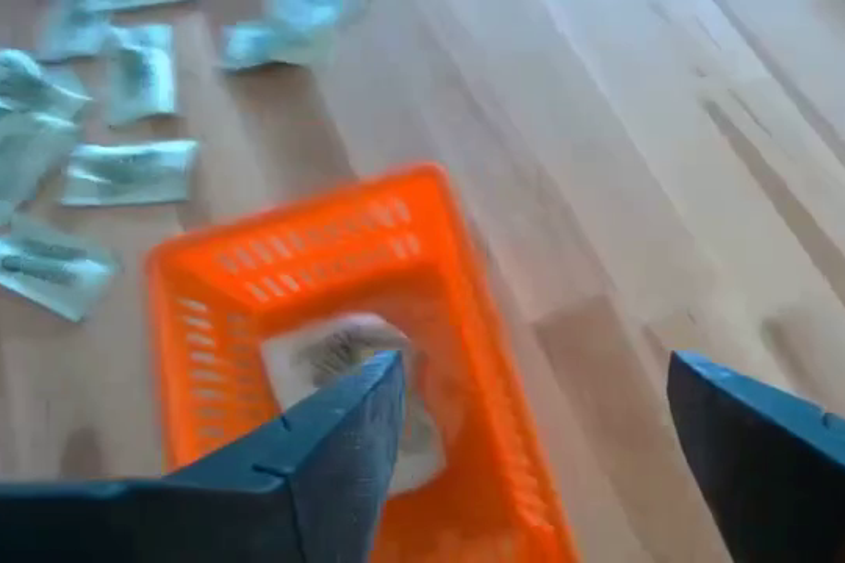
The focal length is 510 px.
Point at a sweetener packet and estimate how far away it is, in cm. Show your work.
Location: (140, 55)
Edge pixels: (108, 75), (172, 75)
Size in pixels = 172 − 108 = 64 px
Actual size ≈ 3.6 cm
Distance from the camera = focal length × actual size ÷ size in pixels = 510 × 3.6 ÷ 64 = 28.7 cm
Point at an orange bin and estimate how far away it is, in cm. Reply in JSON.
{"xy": [363, 249], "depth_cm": 21.8}
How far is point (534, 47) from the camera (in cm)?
27.9
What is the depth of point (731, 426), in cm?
8.2
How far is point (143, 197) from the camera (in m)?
0.251
